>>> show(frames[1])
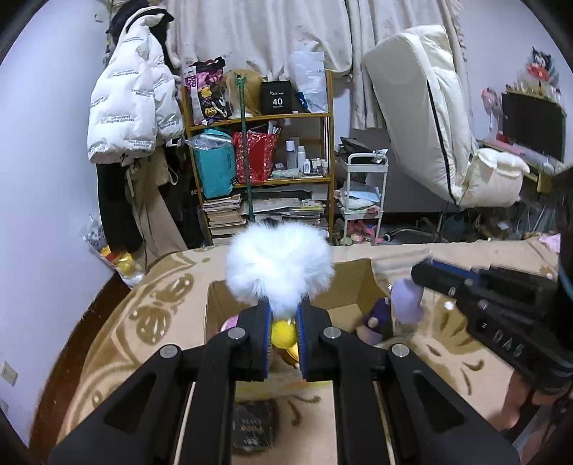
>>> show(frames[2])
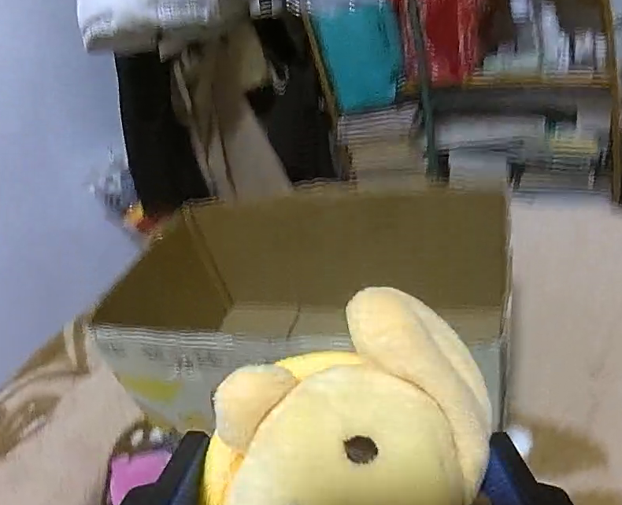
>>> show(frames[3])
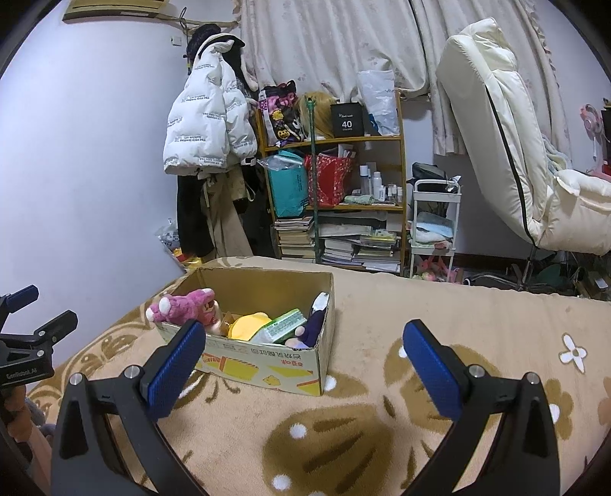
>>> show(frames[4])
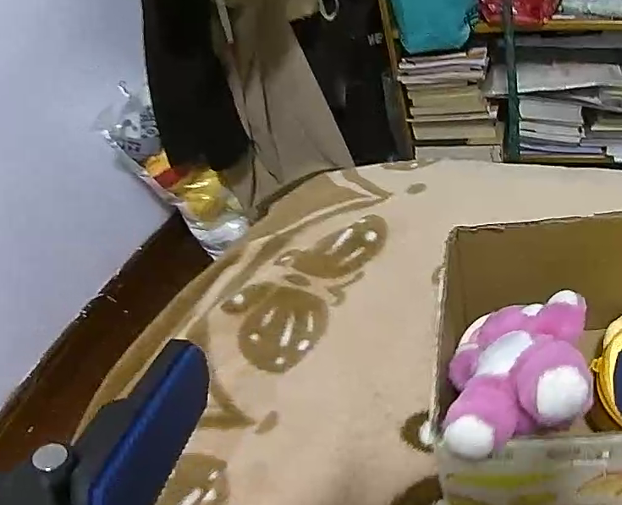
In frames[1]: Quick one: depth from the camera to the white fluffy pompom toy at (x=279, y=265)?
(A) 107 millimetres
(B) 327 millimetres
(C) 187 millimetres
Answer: (A) 107 millimetres
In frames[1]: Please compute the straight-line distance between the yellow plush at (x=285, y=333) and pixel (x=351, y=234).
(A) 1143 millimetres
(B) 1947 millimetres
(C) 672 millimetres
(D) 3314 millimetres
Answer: (A) 1143 millimetres
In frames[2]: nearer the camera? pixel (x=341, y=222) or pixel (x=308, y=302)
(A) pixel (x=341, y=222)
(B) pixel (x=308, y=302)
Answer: (A) pixel (x=341, y=222)
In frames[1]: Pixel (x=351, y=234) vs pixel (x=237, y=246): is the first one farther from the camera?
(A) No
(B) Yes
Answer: (B) Yes
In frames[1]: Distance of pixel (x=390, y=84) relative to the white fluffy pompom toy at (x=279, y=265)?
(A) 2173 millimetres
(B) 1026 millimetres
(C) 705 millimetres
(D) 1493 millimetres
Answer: (B) 1026 millimetres
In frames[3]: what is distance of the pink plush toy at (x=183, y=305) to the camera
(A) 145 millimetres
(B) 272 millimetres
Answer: (B) 272 millimetres
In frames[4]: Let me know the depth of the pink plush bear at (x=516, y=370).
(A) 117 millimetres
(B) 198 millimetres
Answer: (B) 198 millimetres
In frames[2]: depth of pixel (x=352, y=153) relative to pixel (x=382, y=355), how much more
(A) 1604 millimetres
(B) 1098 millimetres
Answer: (B) 1098 millimetres
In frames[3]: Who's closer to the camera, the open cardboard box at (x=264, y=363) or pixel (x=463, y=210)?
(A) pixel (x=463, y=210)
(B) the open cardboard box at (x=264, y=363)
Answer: (B) the open cardboard box at (x=264, y=363)
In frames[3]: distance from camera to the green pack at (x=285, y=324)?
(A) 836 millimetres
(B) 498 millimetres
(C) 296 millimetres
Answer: (C) 296 millimetres
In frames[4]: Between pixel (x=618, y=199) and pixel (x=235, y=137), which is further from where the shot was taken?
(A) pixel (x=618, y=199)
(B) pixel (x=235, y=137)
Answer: (B) pixel (x=235, y=137)
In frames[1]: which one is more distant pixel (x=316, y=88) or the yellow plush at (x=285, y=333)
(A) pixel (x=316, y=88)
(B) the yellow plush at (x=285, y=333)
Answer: (A) pixel (x=316, y=88)
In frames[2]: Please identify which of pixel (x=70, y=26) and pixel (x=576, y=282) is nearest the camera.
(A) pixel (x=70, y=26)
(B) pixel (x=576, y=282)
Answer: (B) pixel (x=576, y=282)
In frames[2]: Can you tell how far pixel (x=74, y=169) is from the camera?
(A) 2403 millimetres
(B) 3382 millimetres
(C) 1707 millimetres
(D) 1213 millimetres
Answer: (D) 1213 millimetres
